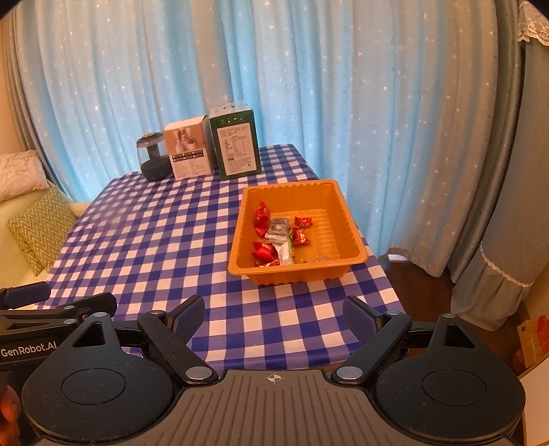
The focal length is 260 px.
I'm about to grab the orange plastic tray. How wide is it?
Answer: 0.215m
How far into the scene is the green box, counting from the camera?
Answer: 0.665m
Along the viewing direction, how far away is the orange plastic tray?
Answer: 0.515m
